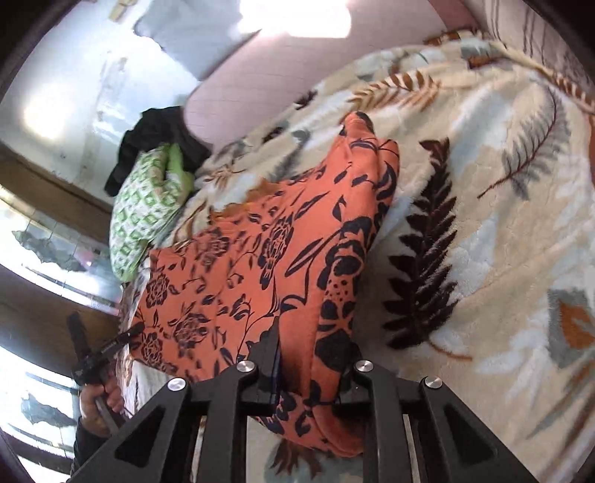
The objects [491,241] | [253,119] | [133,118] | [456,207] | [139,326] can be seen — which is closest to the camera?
[491,241]

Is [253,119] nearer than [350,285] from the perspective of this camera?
No

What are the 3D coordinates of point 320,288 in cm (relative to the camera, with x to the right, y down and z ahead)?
(0.7, 1.0, 8.7)

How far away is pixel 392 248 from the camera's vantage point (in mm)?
191

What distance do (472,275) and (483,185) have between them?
85 mm

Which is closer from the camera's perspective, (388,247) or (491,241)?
(491,241)

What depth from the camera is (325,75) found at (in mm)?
327

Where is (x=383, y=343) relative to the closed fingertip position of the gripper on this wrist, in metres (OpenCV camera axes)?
(0.064, 0.029, 0.037)

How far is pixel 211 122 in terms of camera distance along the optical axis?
44.3cm

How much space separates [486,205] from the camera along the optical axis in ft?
0.462

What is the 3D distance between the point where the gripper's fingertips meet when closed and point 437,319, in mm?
102

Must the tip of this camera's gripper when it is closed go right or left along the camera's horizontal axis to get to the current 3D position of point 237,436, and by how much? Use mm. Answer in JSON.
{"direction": "left", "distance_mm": 18}

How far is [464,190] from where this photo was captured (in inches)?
6.27

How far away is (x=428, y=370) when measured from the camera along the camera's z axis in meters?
0.135

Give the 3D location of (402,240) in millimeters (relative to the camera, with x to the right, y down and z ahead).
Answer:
(89, -19, 187)

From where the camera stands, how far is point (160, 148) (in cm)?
52.4

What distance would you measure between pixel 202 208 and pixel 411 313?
0.487 metres

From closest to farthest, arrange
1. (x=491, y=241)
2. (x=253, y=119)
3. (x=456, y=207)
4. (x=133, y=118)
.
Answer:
(x=491, y=241)
(x=456, y=207)
(x=253, y=119)
(x=133, y=118)

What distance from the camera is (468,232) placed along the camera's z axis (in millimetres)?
149

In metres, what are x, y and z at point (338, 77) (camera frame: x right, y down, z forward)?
(0.067, -0.336, 0.314)

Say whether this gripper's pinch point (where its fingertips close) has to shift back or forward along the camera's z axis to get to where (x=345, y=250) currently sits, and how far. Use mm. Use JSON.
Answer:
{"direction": "back", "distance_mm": 41}

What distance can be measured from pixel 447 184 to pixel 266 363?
0.675ft

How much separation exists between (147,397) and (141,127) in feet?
2.400

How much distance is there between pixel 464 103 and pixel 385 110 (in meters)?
0.111

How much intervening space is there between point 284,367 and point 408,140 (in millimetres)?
254

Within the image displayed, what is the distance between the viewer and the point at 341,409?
6.7 cm
